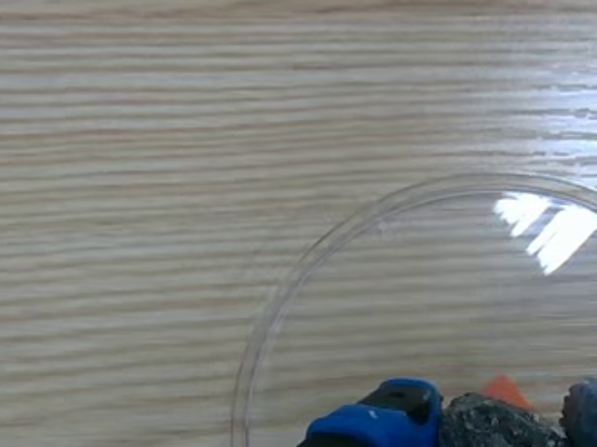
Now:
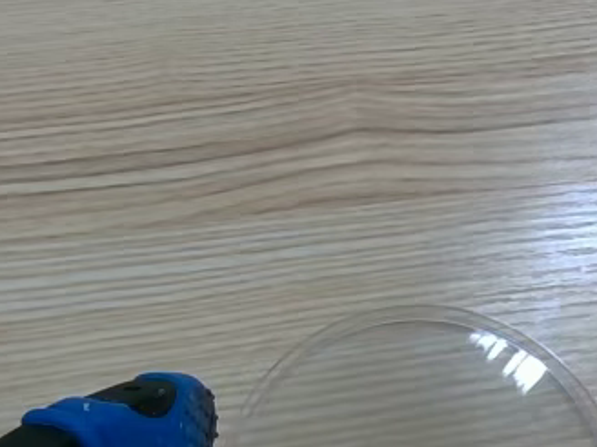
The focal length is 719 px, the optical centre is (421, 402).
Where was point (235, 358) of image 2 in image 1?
[277, 218]
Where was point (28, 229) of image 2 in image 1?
out of view
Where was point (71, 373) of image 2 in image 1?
[55, 217]
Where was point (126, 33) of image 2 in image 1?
out of view
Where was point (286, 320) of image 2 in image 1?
[349, 171]
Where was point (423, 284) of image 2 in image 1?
[537, 138]
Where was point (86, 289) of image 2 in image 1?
[76, 101]
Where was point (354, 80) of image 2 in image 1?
out of view
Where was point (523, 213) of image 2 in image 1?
out of view
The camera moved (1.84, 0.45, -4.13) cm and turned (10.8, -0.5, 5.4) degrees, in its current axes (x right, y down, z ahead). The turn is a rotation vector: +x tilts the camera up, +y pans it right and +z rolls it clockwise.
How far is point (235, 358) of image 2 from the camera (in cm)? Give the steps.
In image 1: (277, 218)
Lens distortion: small
With the camera's turn undone = (277, 218) rotated by (-10.8, 0.5, -5.4) degrees = (278, 371)
Parallax in x = 278 - 235 = 43 px
Pixels from centre = 278 - 421 = -143 px
Depth = (focal length * move right - pixels from centre * move ahead) / parallax = (719 * 1.84 - (-143) * (-4.13)) / 43 = (1322.96 - 590.59) / 43 = 732.37 / 43 = 17.0 cm
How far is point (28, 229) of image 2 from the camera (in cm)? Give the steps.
In image 1: out of view, so can't triangulate
Depth by eye ≈ 18.0 cm
